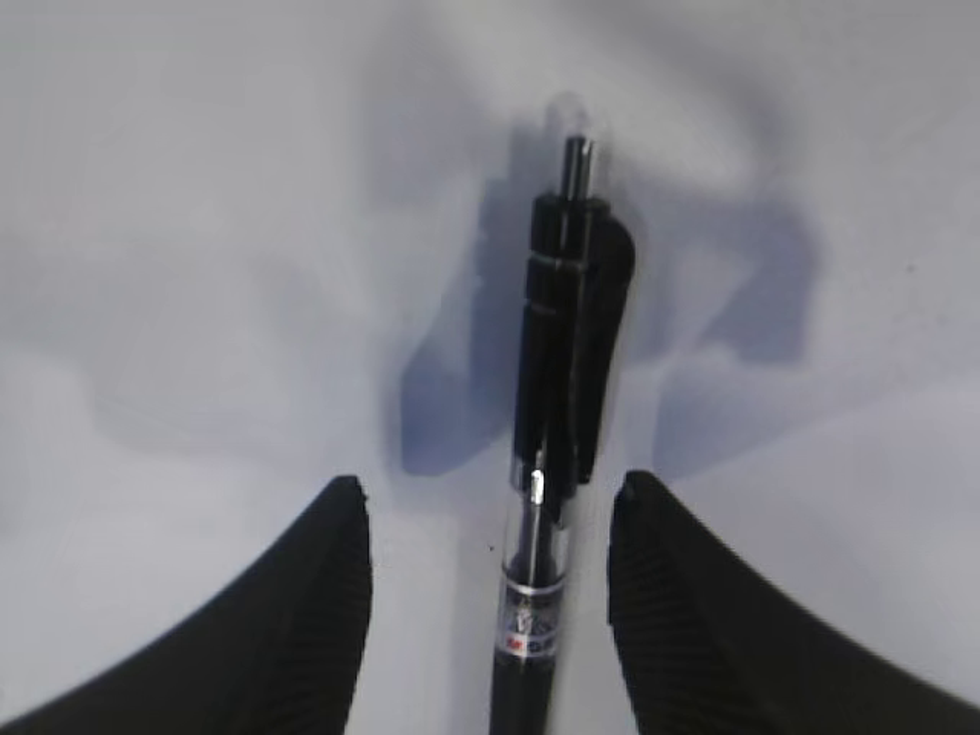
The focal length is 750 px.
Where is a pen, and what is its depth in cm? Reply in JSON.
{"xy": [555, 461], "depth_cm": 12.3}
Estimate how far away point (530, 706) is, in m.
0.141
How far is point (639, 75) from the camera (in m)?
0.109
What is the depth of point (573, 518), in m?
0.134
